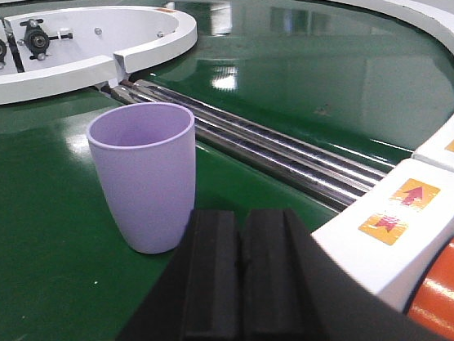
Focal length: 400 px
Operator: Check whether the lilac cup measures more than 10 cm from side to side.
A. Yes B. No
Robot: B
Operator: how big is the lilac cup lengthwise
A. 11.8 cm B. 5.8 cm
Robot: A
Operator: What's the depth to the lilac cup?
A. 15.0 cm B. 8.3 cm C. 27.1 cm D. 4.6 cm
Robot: C
